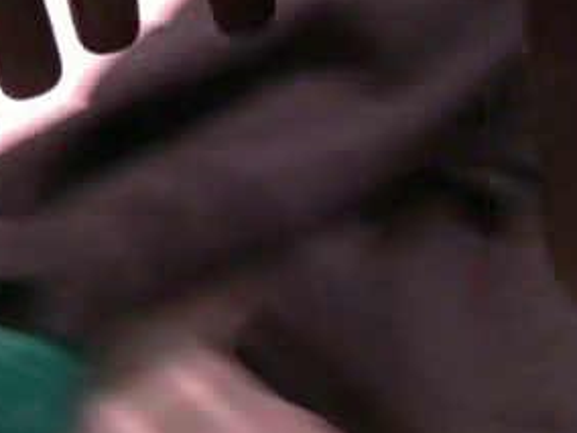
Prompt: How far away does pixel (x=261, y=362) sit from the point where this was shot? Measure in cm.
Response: It's roughly 25.8 centimeters from the lens.

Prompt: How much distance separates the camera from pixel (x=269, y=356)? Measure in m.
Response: Roughly 0.256 meters from the viewpoint.

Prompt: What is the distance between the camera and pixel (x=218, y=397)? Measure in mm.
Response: That's 252 millimeters.

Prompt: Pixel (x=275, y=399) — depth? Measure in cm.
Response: It's roughly 25.0 centimeters from the lens.

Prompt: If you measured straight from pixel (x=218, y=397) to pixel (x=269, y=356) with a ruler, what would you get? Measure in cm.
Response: Just about 2.1 centimeters.

